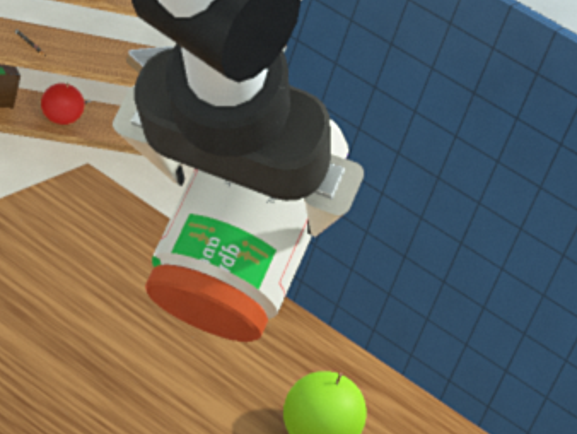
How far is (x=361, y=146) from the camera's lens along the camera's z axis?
5.178ft

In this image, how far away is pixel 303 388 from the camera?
1.084 m

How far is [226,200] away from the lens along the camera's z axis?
0.900 metres

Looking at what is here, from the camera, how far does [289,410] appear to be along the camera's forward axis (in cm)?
108.5

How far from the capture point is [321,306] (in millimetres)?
1676

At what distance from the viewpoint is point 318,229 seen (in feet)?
2.929
